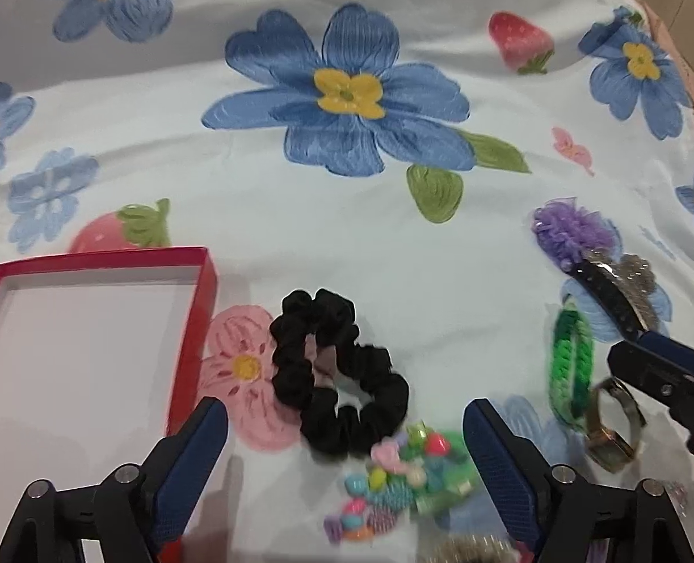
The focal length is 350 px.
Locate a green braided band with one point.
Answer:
(568,367)

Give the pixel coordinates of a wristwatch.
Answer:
(614, 423)

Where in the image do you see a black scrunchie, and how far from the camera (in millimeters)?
(338,373), 176 millimeters

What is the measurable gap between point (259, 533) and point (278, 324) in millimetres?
104

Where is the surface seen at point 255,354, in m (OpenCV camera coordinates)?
(-0.049, 0.038, 0.179)

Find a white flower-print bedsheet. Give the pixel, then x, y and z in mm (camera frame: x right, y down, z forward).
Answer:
[304, 232], at (-28, -32, 227)

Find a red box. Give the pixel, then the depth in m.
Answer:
[190, 327], 0.158 m

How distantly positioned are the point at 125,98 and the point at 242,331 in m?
0.284

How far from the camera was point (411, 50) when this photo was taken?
1.189ft

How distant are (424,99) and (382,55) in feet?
0.260

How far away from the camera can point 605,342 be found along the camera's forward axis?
0.209 metres

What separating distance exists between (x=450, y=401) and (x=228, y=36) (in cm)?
38.8

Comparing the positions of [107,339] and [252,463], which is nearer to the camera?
[252,463]

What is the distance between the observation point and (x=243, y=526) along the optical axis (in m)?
0.125

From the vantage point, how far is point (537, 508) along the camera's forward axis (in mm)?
59

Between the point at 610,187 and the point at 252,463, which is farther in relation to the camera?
the point at 610,187

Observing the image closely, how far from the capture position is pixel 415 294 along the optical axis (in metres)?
0.211

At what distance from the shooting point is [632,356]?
4.71 inches

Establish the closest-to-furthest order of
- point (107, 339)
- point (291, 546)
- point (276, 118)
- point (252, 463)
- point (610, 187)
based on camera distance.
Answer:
point (291, 546), point (252, 463), point (107, 339), point (276, 118), point (610, 187)

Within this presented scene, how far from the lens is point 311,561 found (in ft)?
0.390

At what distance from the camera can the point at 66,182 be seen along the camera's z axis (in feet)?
0.755

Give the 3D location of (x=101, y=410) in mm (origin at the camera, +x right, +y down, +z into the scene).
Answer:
(-136, 68, 149)
